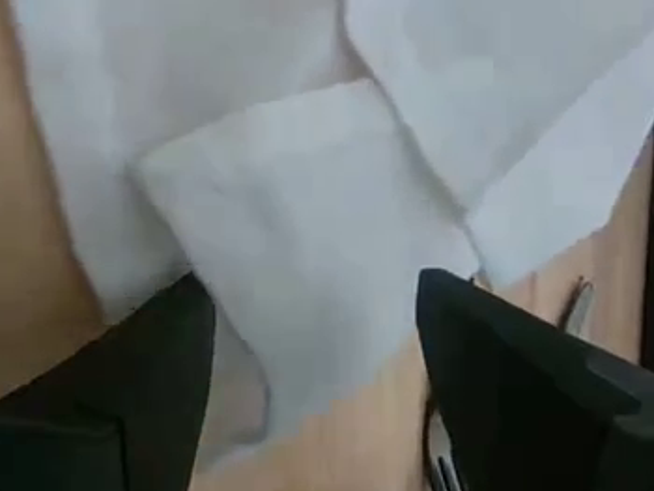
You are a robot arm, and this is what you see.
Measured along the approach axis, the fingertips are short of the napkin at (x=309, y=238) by 1.0in.
